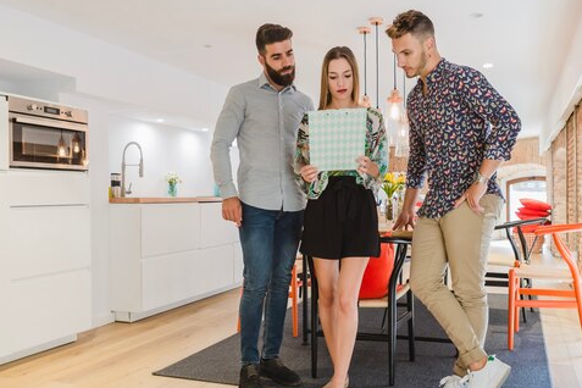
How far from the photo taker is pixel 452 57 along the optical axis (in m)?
5.18

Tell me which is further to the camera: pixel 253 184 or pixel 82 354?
pixel 82 354

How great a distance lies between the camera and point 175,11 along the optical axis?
12.0 feet

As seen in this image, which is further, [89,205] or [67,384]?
[89,205]

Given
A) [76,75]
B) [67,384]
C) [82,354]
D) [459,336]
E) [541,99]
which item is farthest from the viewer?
[541,99]

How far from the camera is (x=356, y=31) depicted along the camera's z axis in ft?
13.7

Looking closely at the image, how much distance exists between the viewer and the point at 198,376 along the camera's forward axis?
2.78m

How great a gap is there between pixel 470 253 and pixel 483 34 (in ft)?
9.16

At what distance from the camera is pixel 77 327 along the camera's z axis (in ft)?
11.9

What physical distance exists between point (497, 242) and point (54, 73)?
9.42 metres

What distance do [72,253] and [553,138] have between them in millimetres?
6627

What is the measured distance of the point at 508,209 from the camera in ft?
52.5

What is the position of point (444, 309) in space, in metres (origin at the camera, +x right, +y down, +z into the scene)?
(0.59, 0.44, 2.15)

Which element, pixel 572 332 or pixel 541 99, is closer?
pixel 572 332

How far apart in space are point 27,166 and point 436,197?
241 centimetres

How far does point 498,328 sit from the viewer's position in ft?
12.4

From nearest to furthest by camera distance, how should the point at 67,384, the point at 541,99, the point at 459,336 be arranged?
the point at 459,336, the point at 67,384, the point at 541,99

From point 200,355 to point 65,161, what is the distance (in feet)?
5.03

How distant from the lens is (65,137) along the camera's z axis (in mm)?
3682

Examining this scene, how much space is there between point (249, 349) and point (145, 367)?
0.80m

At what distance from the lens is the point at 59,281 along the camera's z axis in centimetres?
353

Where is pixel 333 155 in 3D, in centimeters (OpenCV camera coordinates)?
(16, -15, 216)

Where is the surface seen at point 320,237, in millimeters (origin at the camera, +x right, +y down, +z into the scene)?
(115, 170, 2222)
